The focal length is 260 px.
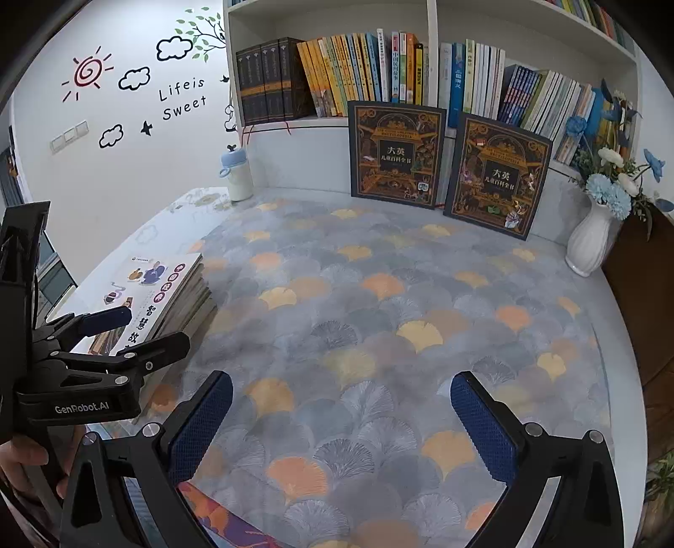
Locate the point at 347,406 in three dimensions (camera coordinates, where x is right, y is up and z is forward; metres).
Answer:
(0.007, -0.105, 0.240)

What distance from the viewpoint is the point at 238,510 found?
0.163 m

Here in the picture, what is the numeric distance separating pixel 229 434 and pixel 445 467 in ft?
0.690

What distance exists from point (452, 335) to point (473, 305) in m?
0.065

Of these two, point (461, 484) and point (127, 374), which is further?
point (461, 484)

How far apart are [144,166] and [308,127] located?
133.2 centimetres

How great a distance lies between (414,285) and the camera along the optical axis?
13.94 inches

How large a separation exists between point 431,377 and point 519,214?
1.351 feet

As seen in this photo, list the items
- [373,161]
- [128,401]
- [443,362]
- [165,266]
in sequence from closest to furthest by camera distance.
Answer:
[128,401] → [443,362] → [165,266] → [373,161]

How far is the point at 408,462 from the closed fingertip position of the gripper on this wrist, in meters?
0.143

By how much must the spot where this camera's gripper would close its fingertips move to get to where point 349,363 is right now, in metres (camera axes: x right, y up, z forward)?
(0.009, -0.033, 0.145)

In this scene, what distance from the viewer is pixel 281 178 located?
0.630m

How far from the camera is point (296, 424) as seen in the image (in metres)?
0.228

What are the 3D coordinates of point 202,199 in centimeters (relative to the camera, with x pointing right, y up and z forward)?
(-41.8, 30.5, 66.8)

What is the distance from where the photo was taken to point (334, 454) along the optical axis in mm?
206

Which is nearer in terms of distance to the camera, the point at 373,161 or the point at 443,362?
the point at 443,362

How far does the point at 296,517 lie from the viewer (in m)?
0.162

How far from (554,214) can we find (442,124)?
0.325m

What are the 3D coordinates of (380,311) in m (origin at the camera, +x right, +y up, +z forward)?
(0.050, -0.015, 0.323)

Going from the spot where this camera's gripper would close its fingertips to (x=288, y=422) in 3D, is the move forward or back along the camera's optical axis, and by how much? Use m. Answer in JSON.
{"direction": "forward", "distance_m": 0.100}

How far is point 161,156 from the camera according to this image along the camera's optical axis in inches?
46.52

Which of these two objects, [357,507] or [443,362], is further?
[443,362]

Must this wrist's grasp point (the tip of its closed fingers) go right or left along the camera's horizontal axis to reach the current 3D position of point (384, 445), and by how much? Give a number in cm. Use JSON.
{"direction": "right", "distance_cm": 4.0}

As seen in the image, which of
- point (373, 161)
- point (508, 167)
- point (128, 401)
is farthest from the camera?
point (373, 161)

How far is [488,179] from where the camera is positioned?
41.2cm

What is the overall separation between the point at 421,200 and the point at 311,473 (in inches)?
21.18

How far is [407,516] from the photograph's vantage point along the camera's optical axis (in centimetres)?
15.9
